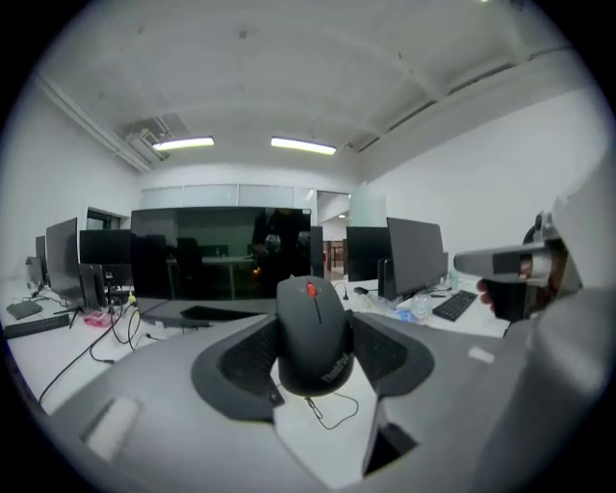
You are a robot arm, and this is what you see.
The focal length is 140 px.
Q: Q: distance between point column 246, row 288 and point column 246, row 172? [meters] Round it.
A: about 2.85 m
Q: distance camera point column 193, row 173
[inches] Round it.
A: about 89 in
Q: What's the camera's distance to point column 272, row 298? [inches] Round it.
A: about 16 in
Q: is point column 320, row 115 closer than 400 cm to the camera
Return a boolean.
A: true
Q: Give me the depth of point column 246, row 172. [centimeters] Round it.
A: about 255 cm
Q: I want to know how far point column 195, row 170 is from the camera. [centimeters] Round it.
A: about 226 cm
